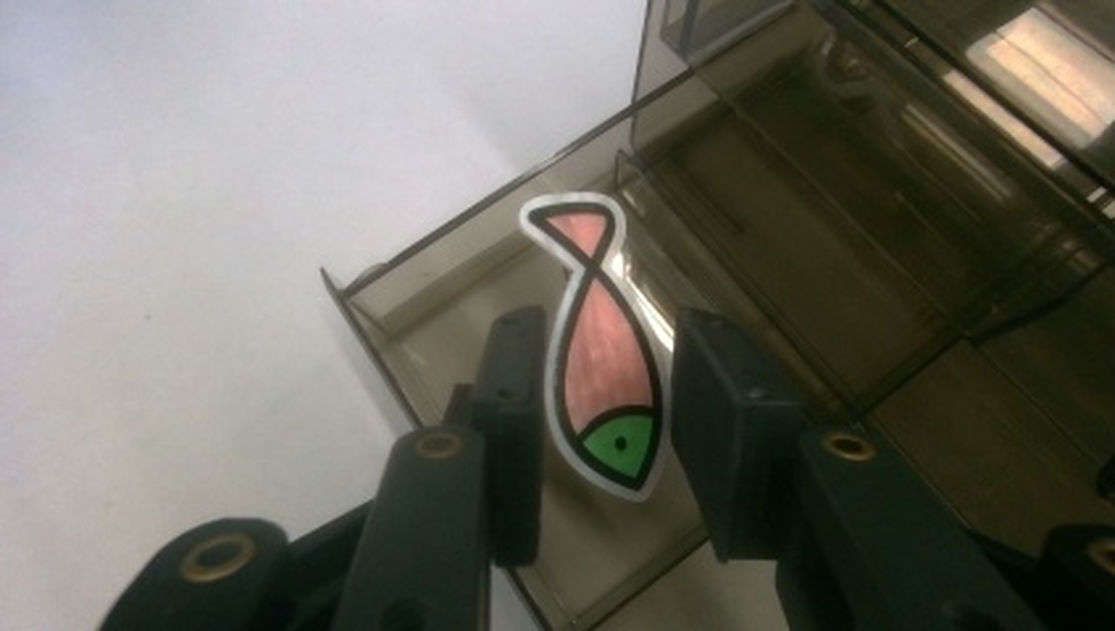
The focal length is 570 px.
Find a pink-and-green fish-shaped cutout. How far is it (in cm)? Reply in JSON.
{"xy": [606, 393], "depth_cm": 9.2}
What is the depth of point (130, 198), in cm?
14.9
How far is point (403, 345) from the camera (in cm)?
13.3
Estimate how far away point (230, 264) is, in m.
0.142
